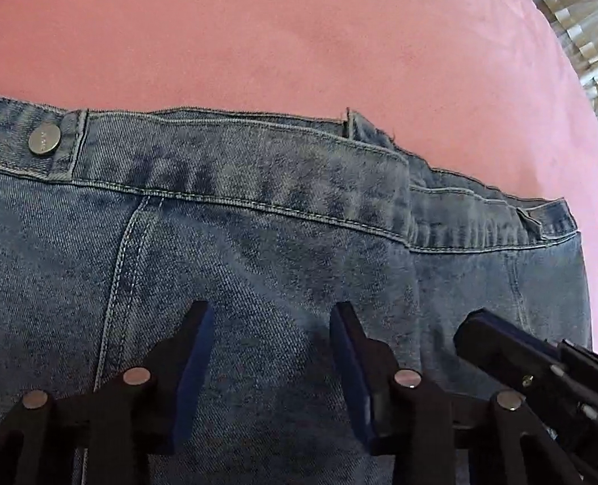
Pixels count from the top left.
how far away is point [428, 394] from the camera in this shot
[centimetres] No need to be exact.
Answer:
That's 7 cm.
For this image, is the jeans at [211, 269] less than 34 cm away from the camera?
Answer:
Yes.
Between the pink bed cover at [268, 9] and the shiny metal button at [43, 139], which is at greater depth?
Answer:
It's the pink bed cover.
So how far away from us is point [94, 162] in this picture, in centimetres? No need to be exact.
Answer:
It's about 14 cm away.
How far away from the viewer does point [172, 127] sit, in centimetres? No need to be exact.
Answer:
Somewhere near 15 cm.
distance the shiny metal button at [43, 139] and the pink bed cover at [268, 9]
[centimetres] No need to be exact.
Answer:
The distance is about 19 cm.
